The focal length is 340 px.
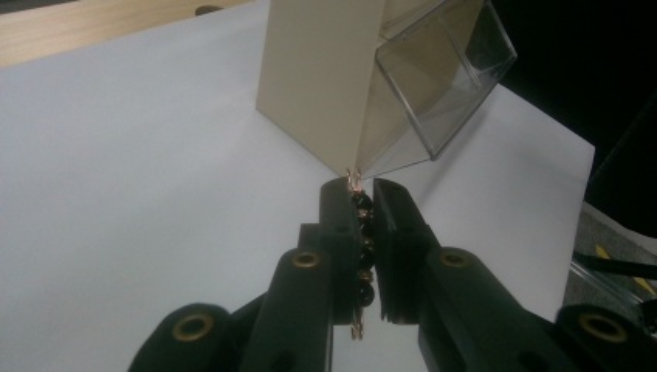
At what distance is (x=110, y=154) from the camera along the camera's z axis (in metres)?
0.266

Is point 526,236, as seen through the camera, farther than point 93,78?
Yes

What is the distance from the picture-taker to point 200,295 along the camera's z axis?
225mm

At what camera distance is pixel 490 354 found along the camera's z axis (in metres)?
0.048

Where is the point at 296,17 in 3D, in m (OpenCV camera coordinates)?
(-0.024, -0.126, 0.250)

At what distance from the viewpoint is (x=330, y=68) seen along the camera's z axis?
258 mm

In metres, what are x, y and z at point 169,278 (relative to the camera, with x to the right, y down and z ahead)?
(-0.107, 0.062, 0.226)

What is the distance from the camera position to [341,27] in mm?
233

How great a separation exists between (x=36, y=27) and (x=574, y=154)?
0.661 metres

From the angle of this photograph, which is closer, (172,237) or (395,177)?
(172,237)

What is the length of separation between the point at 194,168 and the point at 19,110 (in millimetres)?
141

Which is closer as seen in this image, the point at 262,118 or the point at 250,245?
the point at 250,245

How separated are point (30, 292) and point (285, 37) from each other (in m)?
0.241

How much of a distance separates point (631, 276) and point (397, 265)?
1.593 m

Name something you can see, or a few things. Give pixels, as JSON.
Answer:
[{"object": "beaded chain", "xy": [364, 231]}]

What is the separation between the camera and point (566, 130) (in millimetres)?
495

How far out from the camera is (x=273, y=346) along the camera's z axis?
0.166 feet

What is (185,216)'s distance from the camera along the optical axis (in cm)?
25.4
